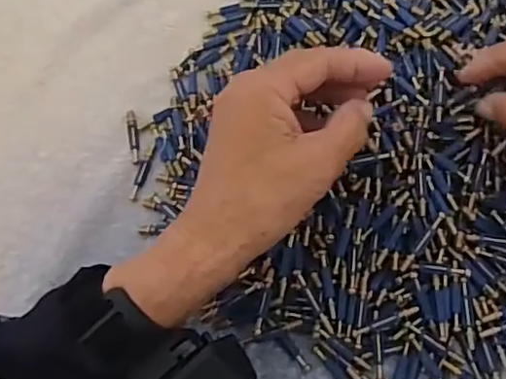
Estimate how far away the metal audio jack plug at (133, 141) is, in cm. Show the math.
Endpoints: (130, 110), (138, 164)
Actual span ≈ 3.6 cm
Span in the image = √((138 − 130)² + (164 − 110)²) = 55 px
Focal length ≈ 600 px
Depth = focal length × actual span / span in the image = 600 × 3.6 / 55 = 39.3 cm
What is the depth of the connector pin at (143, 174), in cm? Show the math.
Endpoints: (148, 151), (138, 200)
Actual span ≈ 3.3 cm
Span in the image = √((148 − 138)² + (200 − 151)²) = 50 px
Depth = focal length × actual span / span in the image = 600 × 3.3 / 50 = 39.6 cm
